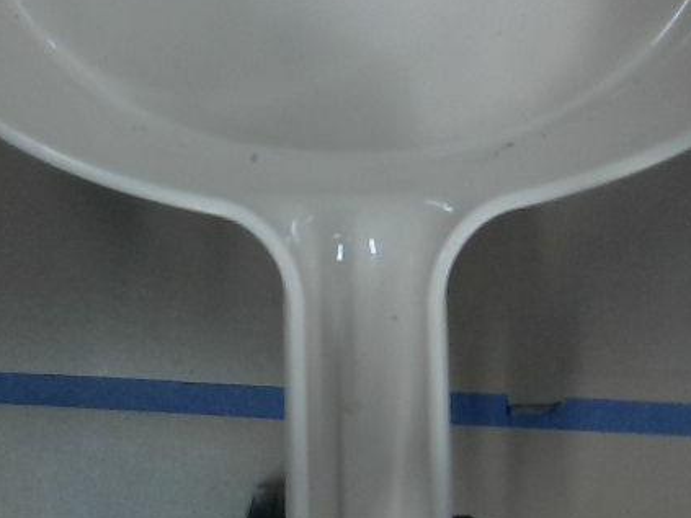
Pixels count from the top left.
How much distance separates the camera from the spot at 373,105? Answer in cm. Reply in plain English. Approximately 20.0 centimeters.
What's the length of the vector from the spot at 59,477 to the spot at 38,412? Answer in cm. Reply in plain English. Approximately 2.2 centimeters.
In terms of distance from the camera, does the spot at 59,477 exceed the spot at 309,311? (yes/no) yes
Can you tell if the spot at 423,312 is closer to the camera than the spot at 38,412? (yes/no) yes
What's the 3D distance the spot at 495,234 to the spot at 309,311? Answer in cm. Reply in plain English. Looks like 8.9 centimeters.
The spot at 36,187 is less than 11 centimeters from camera, true? (yes/no) no
how far the spot at 36,187 from the spot at 423,312
Answer in cm. Reply in plain English. Straight line: 12.8 centimeters.
